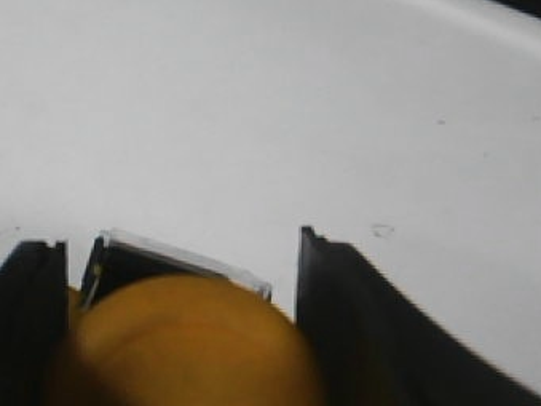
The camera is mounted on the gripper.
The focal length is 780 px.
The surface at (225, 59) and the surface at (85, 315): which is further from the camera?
The surface at (225, 59).

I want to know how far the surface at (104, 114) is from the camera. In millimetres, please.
324 millimeters.

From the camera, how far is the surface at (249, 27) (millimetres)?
342 millimeters.

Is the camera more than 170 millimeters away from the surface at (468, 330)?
Yep.

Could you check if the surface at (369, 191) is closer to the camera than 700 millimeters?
Yep.

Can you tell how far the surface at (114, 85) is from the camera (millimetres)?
327 millimeters.

